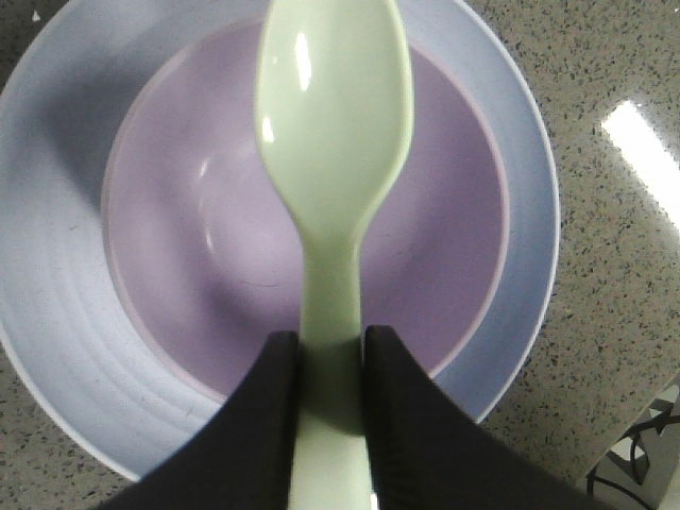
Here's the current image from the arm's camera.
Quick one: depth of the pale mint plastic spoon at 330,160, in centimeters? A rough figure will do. I'd estimate 12 cm.
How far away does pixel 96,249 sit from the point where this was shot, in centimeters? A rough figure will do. That's 20 cm.
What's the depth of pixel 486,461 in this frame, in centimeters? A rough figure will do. The depth is 7 cm.
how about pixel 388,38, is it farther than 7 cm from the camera Yes
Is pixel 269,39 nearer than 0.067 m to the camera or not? No
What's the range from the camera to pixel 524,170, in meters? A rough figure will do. Approximately 0.23 m.
